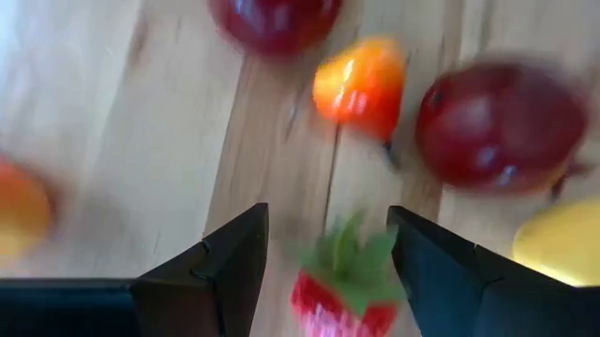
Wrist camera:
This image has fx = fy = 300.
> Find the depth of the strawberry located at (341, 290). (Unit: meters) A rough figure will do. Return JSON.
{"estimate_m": 0.09}
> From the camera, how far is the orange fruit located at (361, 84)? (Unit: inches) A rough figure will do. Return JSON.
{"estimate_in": 4}
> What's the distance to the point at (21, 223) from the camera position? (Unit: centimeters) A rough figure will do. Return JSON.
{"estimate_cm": 9}
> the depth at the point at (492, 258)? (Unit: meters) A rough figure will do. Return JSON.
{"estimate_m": 0.07}
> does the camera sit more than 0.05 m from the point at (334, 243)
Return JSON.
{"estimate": true}
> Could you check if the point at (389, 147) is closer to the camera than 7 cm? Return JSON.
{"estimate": false}
